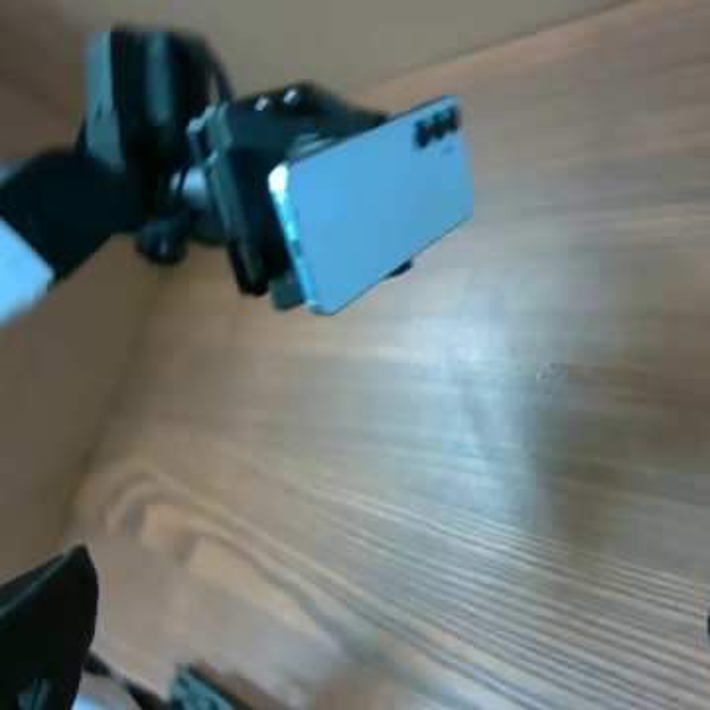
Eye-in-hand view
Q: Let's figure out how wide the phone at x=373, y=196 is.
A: 6.7 cm
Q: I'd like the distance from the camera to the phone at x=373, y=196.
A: 30.9 cm
